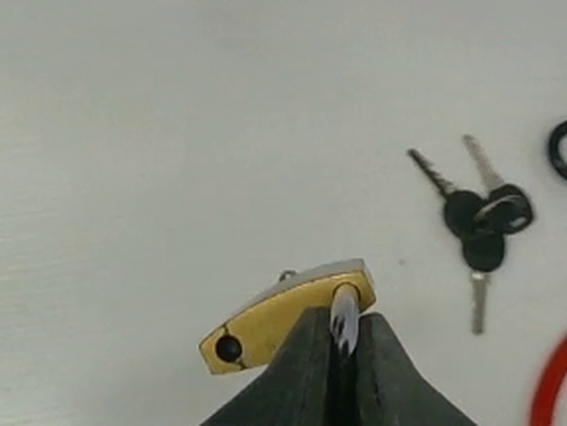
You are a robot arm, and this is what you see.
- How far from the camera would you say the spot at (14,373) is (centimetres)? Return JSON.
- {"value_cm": 36}
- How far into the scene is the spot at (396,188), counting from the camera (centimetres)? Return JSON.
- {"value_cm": 42}
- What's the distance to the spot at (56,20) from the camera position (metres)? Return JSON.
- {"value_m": 0.41}
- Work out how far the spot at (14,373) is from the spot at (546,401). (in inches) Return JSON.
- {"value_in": 10}
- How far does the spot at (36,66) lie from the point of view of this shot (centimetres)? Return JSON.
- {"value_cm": 40}
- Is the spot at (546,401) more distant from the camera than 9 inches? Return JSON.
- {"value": true}
